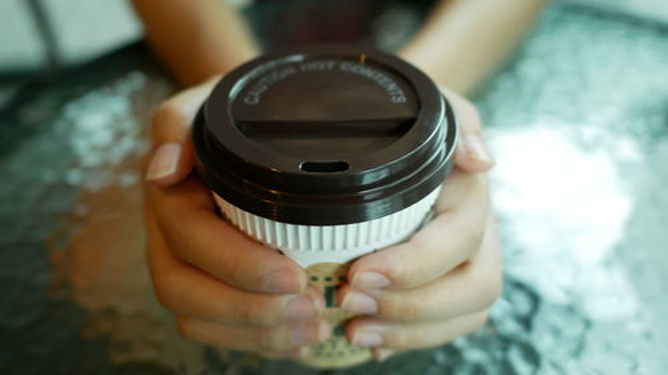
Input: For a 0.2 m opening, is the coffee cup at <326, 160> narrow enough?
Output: yes
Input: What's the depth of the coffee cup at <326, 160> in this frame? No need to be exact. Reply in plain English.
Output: It's about 0.29 m away.
